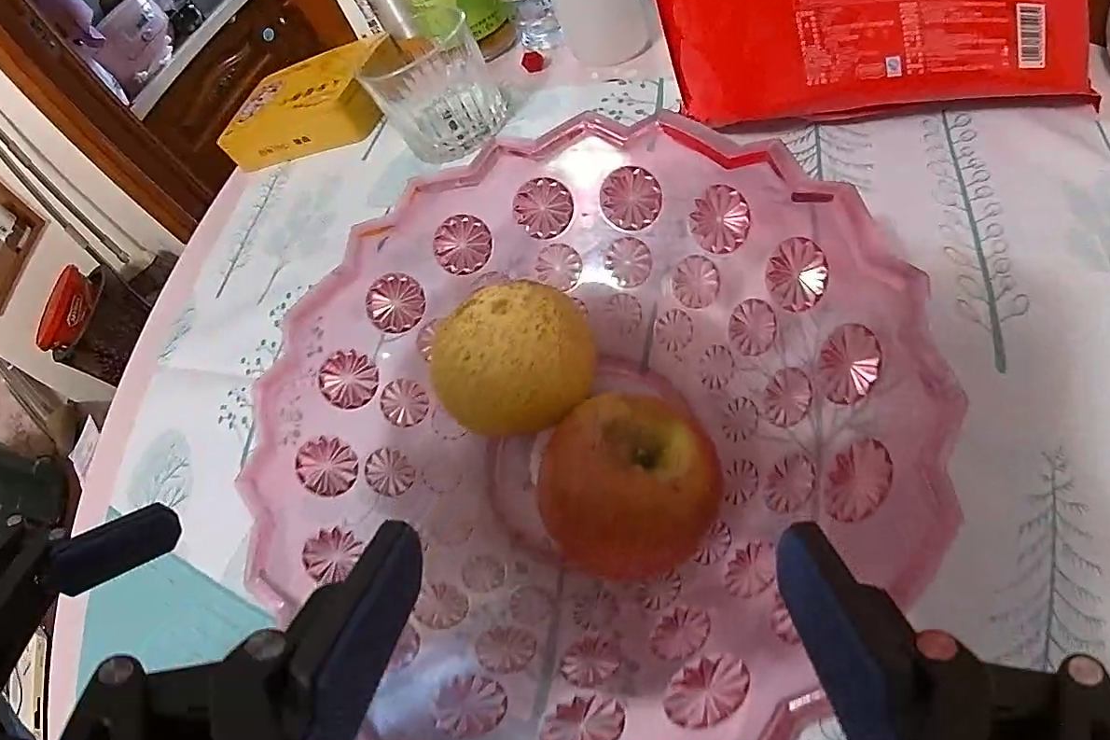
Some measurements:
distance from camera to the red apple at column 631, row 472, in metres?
0.180 metres
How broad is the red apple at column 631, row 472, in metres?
0.062 metres
